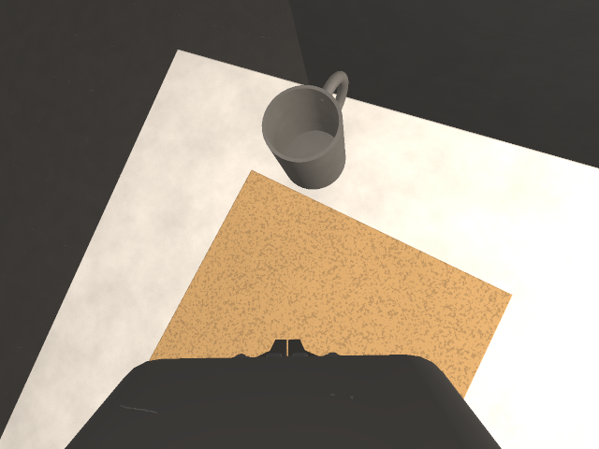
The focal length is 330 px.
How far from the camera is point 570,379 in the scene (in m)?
0.283

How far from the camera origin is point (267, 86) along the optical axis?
14.72 inches

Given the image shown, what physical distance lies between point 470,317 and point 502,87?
607 millimetres

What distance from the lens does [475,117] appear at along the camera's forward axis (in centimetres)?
77.3

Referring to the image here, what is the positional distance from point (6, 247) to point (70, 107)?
54.8 centimetres

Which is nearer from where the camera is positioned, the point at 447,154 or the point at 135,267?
the point at 447,154

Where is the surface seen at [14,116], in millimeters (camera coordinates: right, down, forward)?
(-1074, -407, 1245)

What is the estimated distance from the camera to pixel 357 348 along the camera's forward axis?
23.2 cm

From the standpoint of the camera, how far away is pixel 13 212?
117.8cm

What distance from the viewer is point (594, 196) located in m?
0.302

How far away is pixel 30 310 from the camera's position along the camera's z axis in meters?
1.107

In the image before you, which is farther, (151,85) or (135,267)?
(151,85)

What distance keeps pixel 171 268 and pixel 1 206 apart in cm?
125.8

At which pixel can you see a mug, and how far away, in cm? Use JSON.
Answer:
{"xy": [308, 132], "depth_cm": 35.3}

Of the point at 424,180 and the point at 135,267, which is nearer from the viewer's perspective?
the point at 424,180

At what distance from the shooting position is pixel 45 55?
49.84 inches

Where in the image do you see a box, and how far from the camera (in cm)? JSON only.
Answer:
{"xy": [328, 290], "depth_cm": 24.1}

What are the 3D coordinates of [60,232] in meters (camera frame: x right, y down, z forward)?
(-0.821, 0.027, 1.134)

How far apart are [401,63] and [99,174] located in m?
1.025
